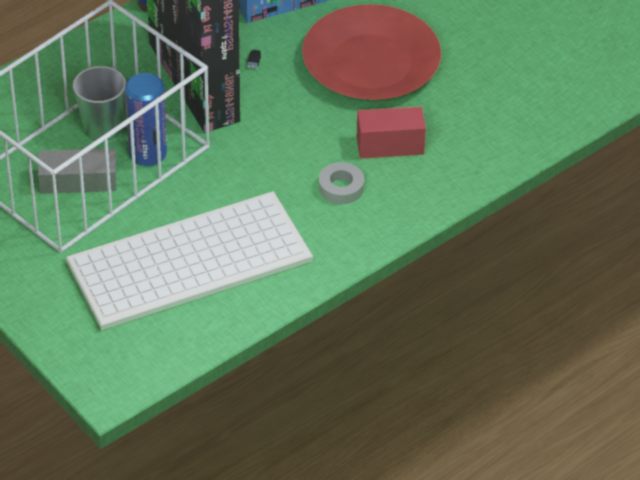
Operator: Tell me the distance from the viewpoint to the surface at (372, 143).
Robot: 3.33 m.
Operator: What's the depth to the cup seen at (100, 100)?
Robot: That's 3.37 m.
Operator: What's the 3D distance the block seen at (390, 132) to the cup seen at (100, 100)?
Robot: Roughly 0.41 m in a straight line.
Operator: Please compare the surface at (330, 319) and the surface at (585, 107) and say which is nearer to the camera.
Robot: The surface at (585, 107), it seems.
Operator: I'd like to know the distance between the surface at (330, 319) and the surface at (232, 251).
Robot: I get 0.79 m.
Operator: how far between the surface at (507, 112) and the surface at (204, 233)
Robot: I get 0.49 m.
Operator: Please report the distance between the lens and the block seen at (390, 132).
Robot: 3.31 m from the camera.
